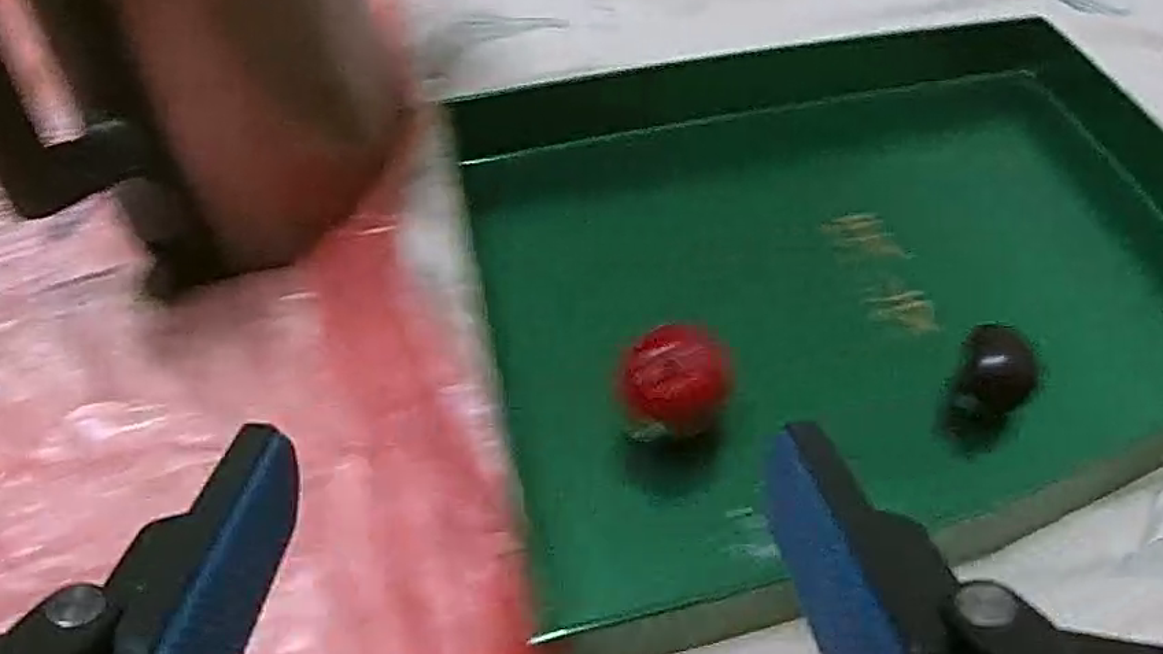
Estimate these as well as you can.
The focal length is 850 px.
Q1. Reading the objects left to right like words in a sentence, does the red fruit at (x=675, y=372) come before or after the dark fruit at (x=997, y=365)?
A1. before

Q2. After a horizontal flip of the picture, would the red fruit at (x=675, y=372) sit further to the left or right than the dark fruit at (x=997, y=365)?
A2. right

Q3. Suppose the planner mirrors the frame horizontally. Which side, left or right, holds the green tray at (x=1162, y=156)?
A3. left

